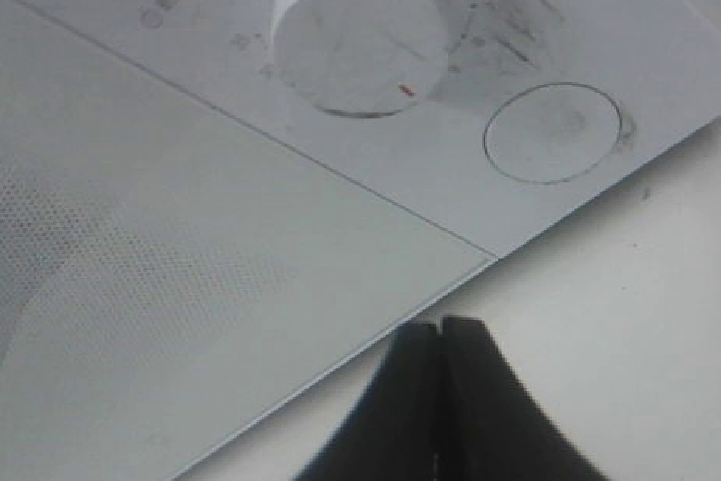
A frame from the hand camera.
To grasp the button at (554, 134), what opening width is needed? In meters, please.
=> Width-wise, the button at (554, 134) comes in at 0.035 meters.
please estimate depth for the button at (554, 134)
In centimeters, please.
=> In this image, the depth of the button at (554, 134) is roughly 20.2 centimeters.
